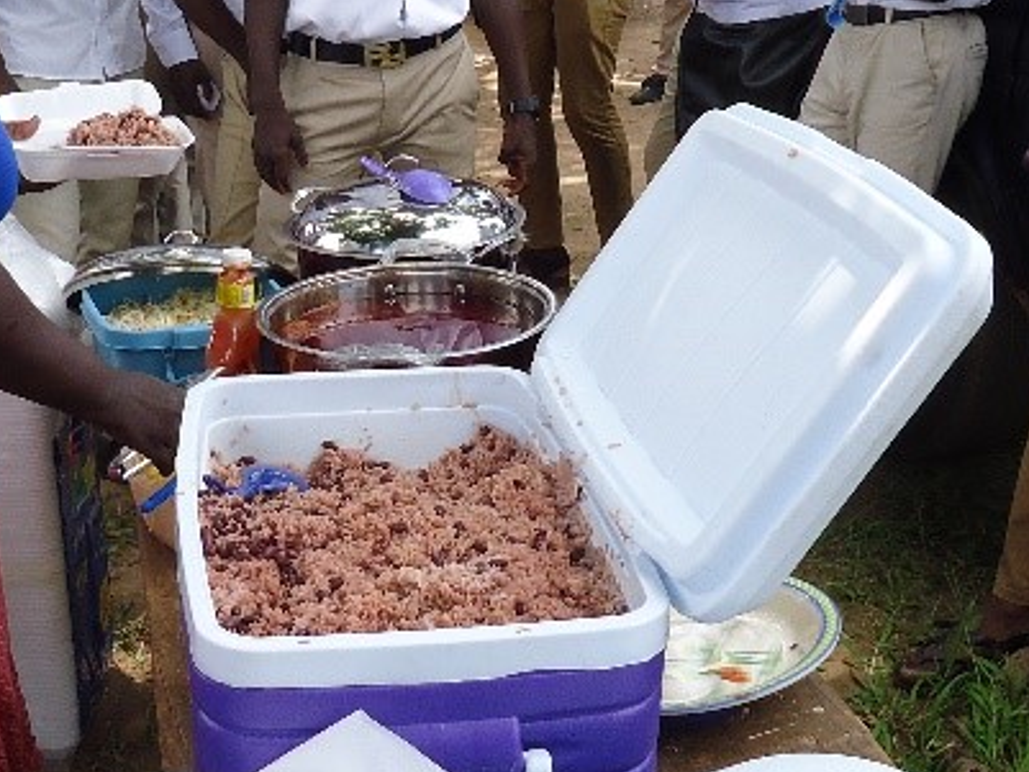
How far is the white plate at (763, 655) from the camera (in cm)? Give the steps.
Endpoints: (662, 683), (843, 619)
Actual size ≈ 23.0 cm
Size in the image = √((843 − 662)² + (683 − 619)²) = 192 px
Focal length ≈ 1620 px
Distance from the camera = focal length × actual size / size in the image = 1620 × 23.0 / 192 = 194.1 cm
